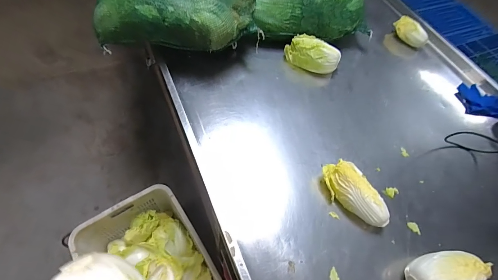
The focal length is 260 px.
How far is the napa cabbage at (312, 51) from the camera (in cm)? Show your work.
Opposite edges: (285, 45), (337, 65)
Actual size ≈ 18.7 cm
Apparent size = √((337 - 285)² + (65 - 45)²) = 56 px
Distance = focal length · actual size / apparent size = 260 · 18.7 / 56 = 86.8 cm
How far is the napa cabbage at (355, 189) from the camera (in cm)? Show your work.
Opposite edges: (327, 164), (379, 227)
Actual size ≈ 20.3 cm
Apparent size = √((379 - 327)² + (227 - 164)²) = 82 px
Distance = focal length · actual size / apparent size = 260 · 20.3 / 82 = 64.4 cm
